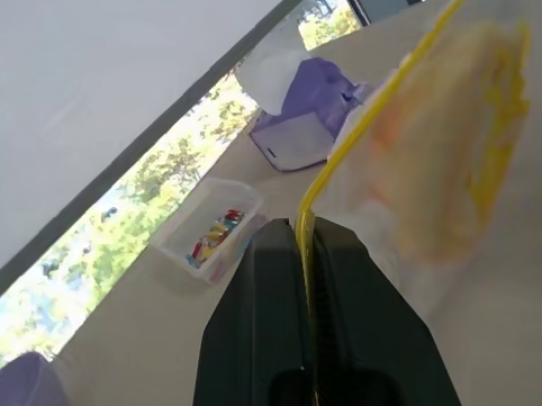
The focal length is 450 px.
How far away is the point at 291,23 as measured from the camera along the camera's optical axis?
461mm

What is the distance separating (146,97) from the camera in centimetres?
72.5

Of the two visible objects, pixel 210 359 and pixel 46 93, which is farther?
pixel 46 93

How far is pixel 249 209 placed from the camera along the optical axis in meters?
0.42

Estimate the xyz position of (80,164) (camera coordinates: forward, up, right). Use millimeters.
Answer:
(677, 59, -296)

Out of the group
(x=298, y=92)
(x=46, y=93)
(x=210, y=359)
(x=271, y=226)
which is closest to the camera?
(x=210, y=359)

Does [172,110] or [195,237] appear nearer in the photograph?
[195,237]

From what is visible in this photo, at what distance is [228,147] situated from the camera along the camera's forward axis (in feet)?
2.05

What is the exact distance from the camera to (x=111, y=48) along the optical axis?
27.01 inches

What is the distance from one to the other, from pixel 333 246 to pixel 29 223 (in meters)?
0.68

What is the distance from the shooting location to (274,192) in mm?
453

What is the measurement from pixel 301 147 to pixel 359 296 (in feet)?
1.22

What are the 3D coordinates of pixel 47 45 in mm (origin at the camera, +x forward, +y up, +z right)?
(634, 232, -328)

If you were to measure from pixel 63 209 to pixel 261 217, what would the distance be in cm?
39.4

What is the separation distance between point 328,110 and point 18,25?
19.17 inches

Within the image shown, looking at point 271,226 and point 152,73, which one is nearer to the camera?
point 271,226

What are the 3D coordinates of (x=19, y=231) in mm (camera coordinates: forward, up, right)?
(640, -42, -372)

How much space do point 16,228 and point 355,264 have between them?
68.4cm

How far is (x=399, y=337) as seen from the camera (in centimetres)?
6.5

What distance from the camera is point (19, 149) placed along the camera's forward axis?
2.063 ft

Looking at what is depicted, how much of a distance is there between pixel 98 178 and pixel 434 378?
69.8 centimetres

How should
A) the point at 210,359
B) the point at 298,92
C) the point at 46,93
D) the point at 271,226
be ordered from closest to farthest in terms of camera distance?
the point at 210,359 → the point at 271,226 → the point at 298,92 → the point at 46,93

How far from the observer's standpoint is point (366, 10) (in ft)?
3.97
